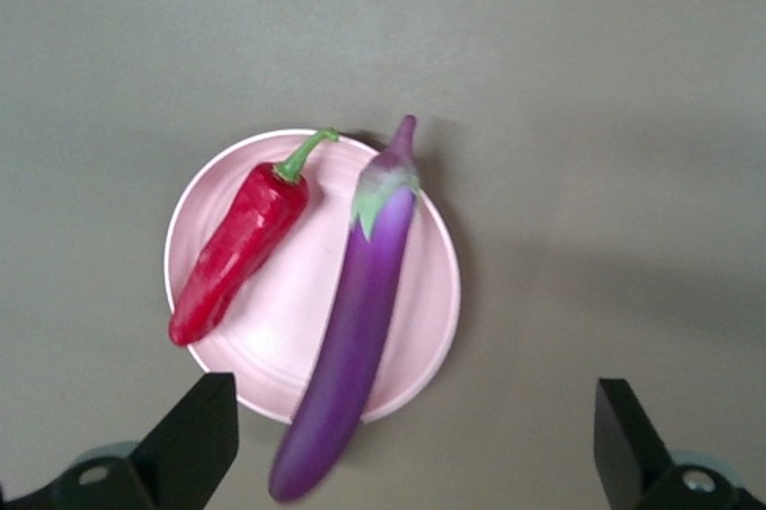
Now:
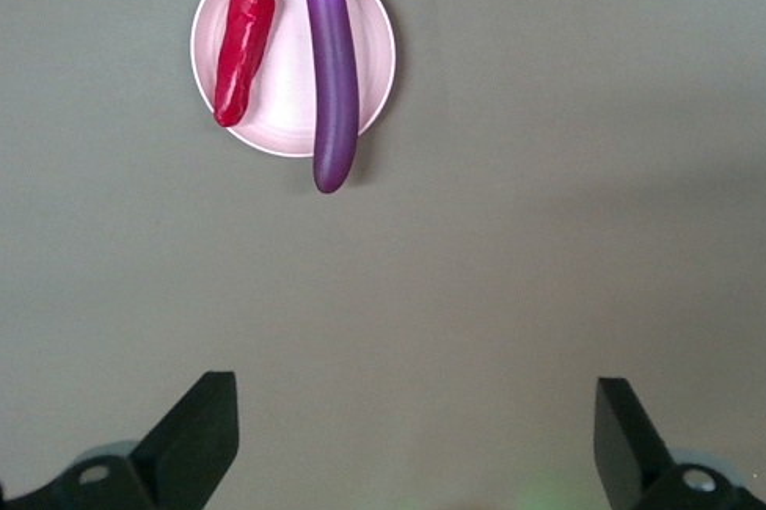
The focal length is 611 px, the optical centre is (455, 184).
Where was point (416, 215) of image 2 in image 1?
out of view
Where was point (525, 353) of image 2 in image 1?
out of view
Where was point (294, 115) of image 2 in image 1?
[284, 346]
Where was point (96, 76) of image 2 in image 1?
[48, 190]
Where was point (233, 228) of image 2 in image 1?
hidden
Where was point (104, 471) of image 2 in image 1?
on the gripper
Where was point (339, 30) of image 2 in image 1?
[378, 304]
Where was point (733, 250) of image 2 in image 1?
out of view
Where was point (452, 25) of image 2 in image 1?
[547, 315]
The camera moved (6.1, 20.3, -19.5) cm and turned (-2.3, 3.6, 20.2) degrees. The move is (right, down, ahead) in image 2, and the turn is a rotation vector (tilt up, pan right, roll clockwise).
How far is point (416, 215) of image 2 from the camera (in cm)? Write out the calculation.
Same point in image 1: out of view, so can't triangulate
Depth by eye ≈ 63.8 cm
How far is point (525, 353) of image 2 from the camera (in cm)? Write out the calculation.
Same point in image 1: out of view, so can't triangulate
Depth by eye ≈ 66.8 cm
